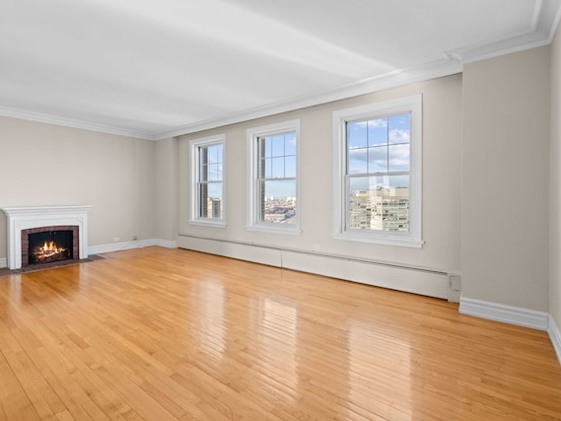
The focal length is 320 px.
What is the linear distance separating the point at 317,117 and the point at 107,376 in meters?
4.13

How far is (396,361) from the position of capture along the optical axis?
94.4 inches

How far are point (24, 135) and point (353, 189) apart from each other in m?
5.79

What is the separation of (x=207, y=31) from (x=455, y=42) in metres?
2.38

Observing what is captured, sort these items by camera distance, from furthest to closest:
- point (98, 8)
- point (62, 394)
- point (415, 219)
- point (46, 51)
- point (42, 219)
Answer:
point (42, 219) > point (415, 219) > point (46, 51) > point (98, 8) > point (62, 394)

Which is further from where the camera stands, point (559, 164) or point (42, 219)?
point (42, 219)

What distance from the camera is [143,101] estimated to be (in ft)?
16.5

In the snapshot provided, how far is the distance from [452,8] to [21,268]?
6.84 m

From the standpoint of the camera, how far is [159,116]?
19.9 feet

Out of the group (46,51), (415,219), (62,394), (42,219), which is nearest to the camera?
(62,394)

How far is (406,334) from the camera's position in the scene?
9.39 ft

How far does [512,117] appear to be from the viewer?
3088mm

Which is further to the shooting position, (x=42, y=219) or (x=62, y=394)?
(x=42, y=219)

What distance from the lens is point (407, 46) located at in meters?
3.28

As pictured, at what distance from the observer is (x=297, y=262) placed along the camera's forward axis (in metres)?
5.23

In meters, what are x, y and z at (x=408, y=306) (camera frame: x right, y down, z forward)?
(1.42, 1.06, 3.60)

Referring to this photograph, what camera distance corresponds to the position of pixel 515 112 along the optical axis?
10.1 ft

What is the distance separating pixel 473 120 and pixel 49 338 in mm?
4445

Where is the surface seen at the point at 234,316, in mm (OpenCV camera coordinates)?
(-467, 1074, 3276)

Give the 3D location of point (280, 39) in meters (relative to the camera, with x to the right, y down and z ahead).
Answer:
(0.00, -1.61, 3.06)

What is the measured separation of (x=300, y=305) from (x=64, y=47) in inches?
141

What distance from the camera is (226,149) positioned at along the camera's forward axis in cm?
637

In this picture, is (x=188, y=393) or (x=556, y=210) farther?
(x=556, y=210)
